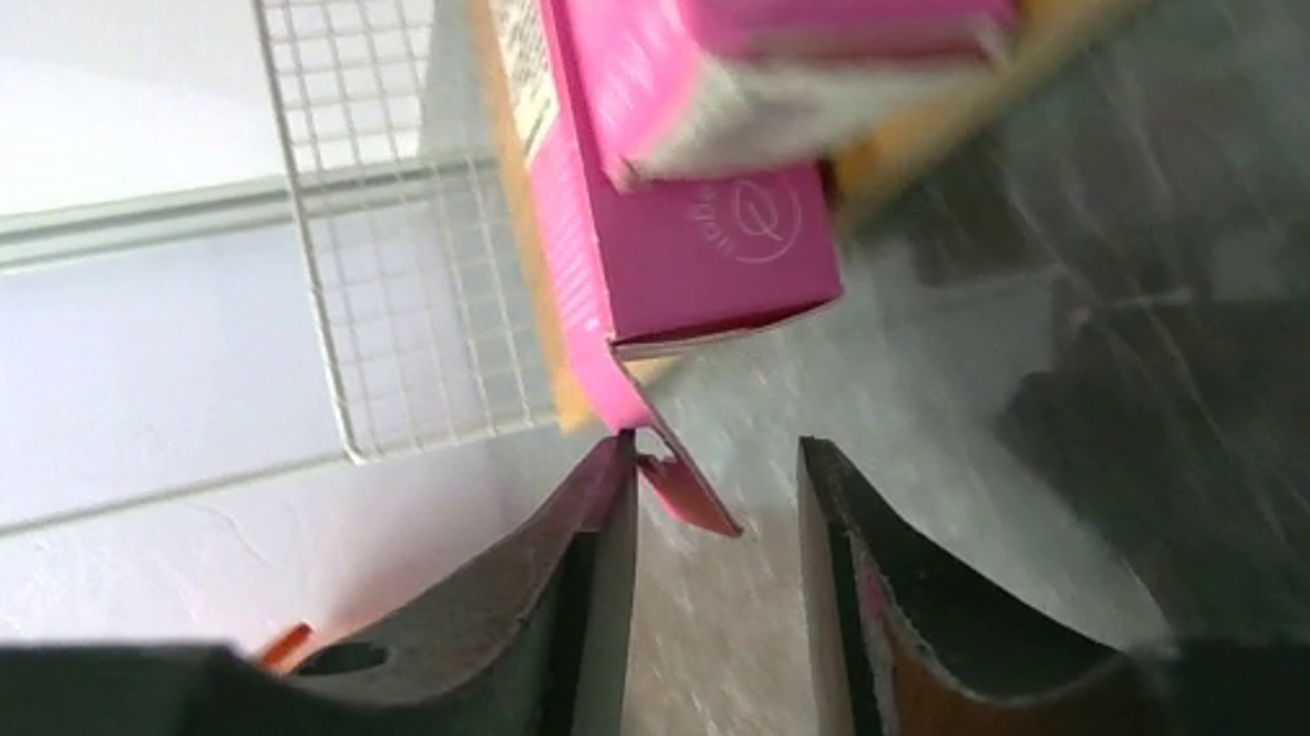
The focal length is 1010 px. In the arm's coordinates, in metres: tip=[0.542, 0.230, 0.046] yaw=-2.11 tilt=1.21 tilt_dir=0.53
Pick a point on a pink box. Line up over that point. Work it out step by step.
Pink box: at (768, 3)
Where the gripper would land: (899, 417)
Gap right in the image ≈ 0.039 m, ignoring height (the point only appears left of the landing spot because of the viewpoint)
Gap up in the image ≈ 0.069 m
Image right, in the arm's axes = (cos(yaw), sin(yaw)) = (cos(-2.11), sin(-2.11)) = (-0.513, -0.858)
Image up, in the arm's axes = (-sin(yaw), cos(yaw)) = (0.858, -0.513)
Move = gap right * image right + gap up * image up = 0.039 * (-0.513, -0.858) + 0.069 * (0.858, -0.513) = (0.039, -0.069) m
New position = tip + move = (0.542, 0.230) + (0.039, -0.069) = (0.581, 0.161) m
Distance to move = sqrt(0.039^2 + (-0.069)^2) = 0.079 m
Already lined up (within 0.02 m)? 0.079 >= 0.02, so no
